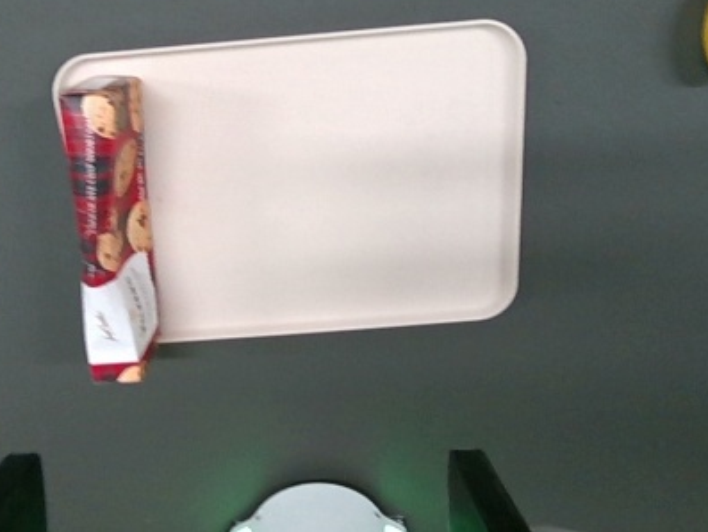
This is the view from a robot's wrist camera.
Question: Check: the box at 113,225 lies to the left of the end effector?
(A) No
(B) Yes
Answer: B

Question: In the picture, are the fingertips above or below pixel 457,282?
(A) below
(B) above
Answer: A

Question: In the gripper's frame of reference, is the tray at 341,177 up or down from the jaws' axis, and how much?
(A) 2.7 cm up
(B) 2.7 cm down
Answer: A

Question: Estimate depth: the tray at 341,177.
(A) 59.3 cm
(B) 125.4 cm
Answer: A

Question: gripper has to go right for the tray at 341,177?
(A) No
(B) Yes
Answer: B

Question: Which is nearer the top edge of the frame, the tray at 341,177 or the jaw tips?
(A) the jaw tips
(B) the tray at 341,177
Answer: B

